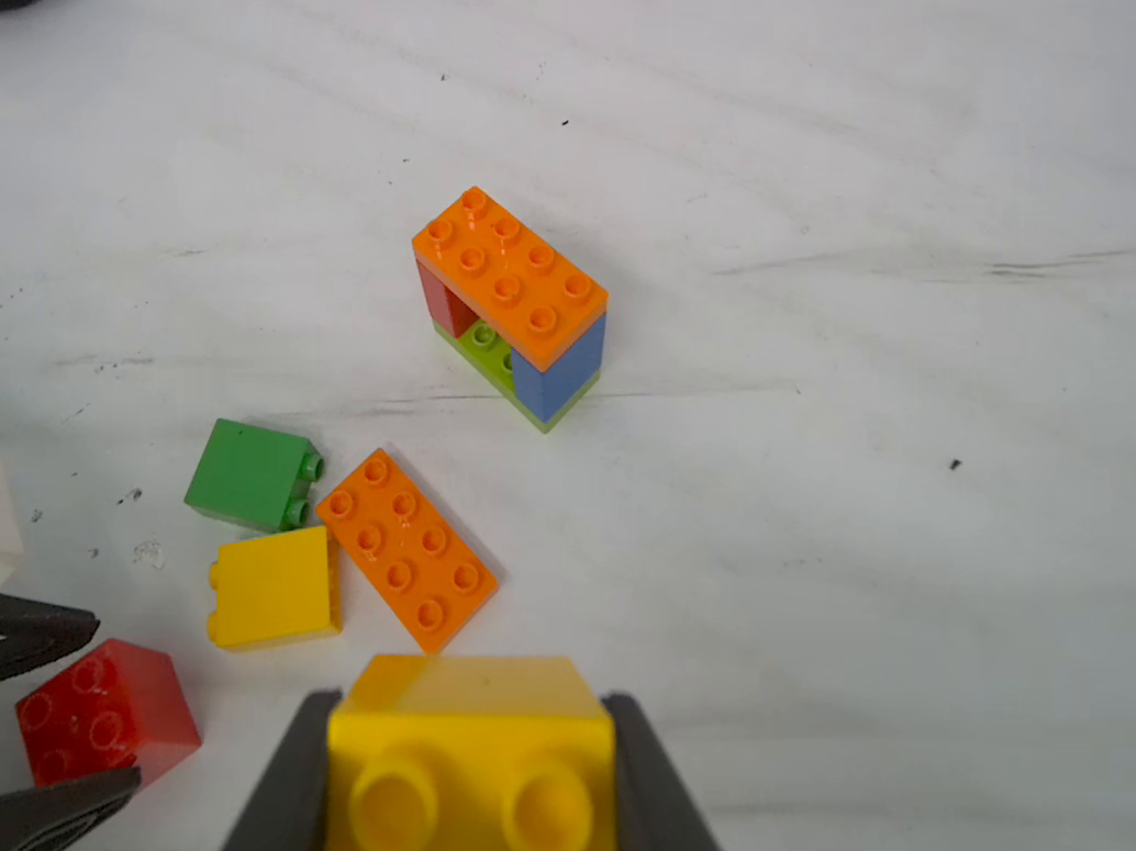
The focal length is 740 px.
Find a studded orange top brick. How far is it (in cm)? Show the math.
Position in the image: (539, 301)
Opposite edges: (444, 212), (577, 337)
Size in the image = √((577 − 444)² + (337 − 212)²) = 183 px
True size ≈ 6.4 cm
Depth = focal length × true size / size in the image = 740 × 6.4 / 183 = 25.9 cm
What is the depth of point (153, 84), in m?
0.40
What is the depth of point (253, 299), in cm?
32.3
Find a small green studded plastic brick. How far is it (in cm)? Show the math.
Position in the image: (254, 476)
Opposite edges: (200, 460), (306, 492)
Size in the image = √((306 − 200)² + (492 − 460)²) = 111 px
True size ≈ 4.2 cm
Depth = focal length × true size / size in the image = 740 × 4.2 / 111 = 28.0 cm
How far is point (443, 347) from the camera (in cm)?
30.2
